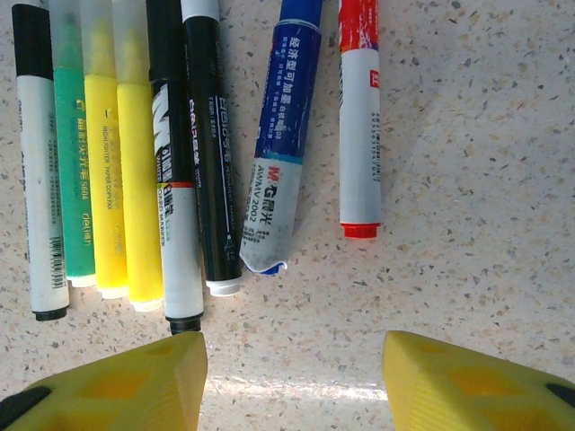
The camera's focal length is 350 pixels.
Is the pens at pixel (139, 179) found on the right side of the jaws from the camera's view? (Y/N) N
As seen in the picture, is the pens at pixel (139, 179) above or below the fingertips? above
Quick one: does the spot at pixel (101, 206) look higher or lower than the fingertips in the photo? higher
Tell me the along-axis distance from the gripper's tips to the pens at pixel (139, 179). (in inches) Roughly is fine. 3 inches
